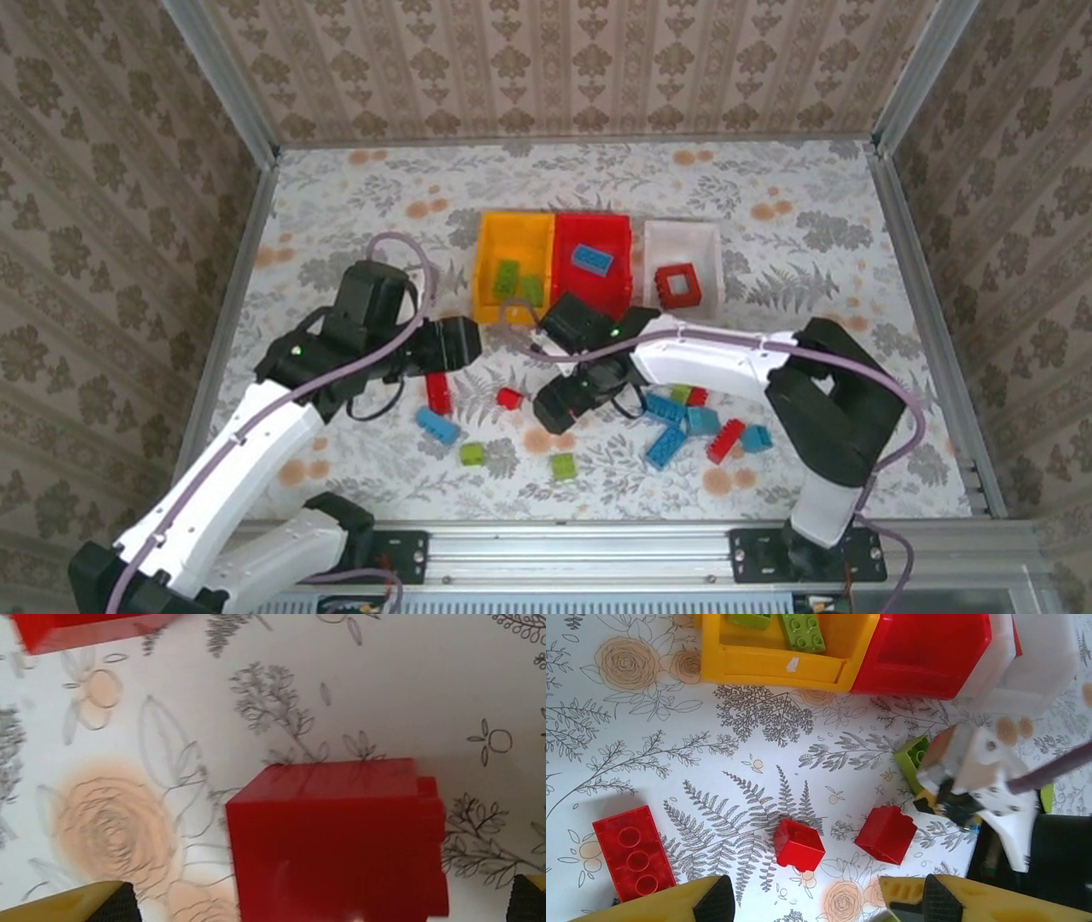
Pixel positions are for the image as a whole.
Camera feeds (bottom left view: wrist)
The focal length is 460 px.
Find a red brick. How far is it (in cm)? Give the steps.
Pixel: (336, 849)
Endpoints: (232, 862), (440, 852)
Apparent size = √((440 − 232)² + (862 − 852)²) = 208 px
Actual size ≈ 4.1 cm
Distance = focal length × actual size ÷ apparent size = 460 × 4.1 ÷ 208 = 9.1 cm
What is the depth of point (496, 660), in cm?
10.7
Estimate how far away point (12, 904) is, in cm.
14.4
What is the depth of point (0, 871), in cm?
14.3
